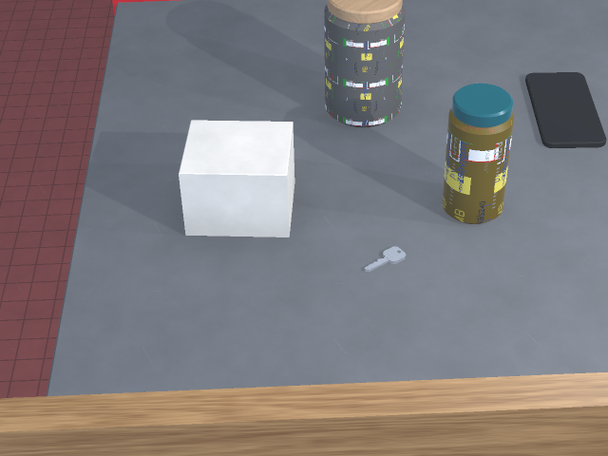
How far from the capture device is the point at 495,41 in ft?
4.557

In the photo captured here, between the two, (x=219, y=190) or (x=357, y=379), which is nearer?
(x=357, y=379)

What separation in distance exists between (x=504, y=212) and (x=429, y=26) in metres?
0.376

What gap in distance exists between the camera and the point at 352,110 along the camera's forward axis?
1.234 meters

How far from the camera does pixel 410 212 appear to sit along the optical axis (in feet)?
3.732

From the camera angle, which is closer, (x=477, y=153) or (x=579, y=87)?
(x=477, y=153)

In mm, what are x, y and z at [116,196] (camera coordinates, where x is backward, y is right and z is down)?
(-1168, -196, -33)

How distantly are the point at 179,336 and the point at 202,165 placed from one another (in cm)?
17.1

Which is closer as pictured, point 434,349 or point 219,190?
point 434,349

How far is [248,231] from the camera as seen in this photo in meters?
1.108

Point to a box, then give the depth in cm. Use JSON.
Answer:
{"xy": [237, 179], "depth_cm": 106.6}

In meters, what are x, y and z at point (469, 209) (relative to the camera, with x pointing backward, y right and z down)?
(-1.102, 0.163, -0.018)

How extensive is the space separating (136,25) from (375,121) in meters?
0.381

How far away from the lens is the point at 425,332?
39.64 inches

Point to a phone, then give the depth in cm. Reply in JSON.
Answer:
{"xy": [564, 110], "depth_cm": 125.6}

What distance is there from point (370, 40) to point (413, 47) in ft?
0.721

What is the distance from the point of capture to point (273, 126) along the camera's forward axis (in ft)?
3.677

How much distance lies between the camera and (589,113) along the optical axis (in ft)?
4.104

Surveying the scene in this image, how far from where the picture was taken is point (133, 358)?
990mm
